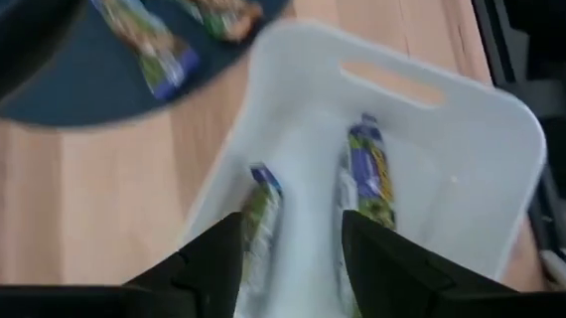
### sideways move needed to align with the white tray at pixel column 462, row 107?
96 mm right

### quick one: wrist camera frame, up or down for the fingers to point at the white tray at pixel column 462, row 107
Up

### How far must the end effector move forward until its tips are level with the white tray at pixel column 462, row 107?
78 mm

